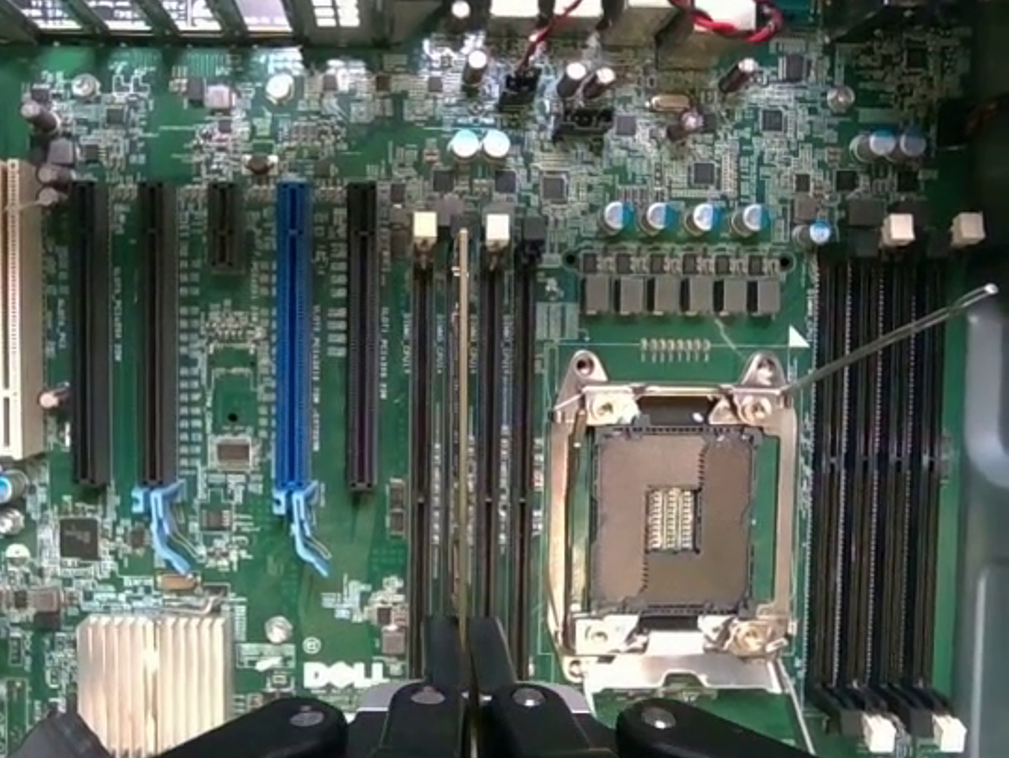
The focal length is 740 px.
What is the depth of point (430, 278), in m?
0.22
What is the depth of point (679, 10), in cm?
19.8
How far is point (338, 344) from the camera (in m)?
0.23
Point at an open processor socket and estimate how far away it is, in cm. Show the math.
Position in the image: (672, 524)
Opposite edges: (669, 684), (672, 386)
Apparent size = √((672 − 669)² + (684 − 386)²) = 298 px
Actual size ≈ 9.1 cm
Depth = focal length × actual size ÷ apparent size = 740 × 9.1 ÷ 298 = 22.6 cm
